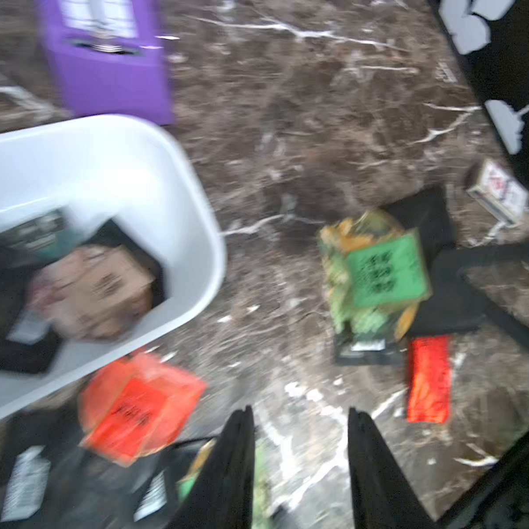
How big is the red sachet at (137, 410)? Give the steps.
Real span ≈ 7.9 cm
Edges: (89, 383), (179, 433)
Span in pixels = √((179 − 89)² + (433 − 383)²) = 103 px
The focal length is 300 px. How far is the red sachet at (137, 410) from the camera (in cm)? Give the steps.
Depth = focal length × real span / span in pixels = 300 × 7.9 / 103 = 23.0 cm
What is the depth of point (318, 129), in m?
0.378
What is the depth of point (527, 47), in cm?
49.0
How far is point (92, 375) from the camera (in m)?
0.240
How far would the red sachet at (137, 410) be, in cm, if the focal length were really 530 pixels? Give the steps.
Depth = focal length × real span / span in pixels = 530 × 7.9 / 103 = 40.7 cm
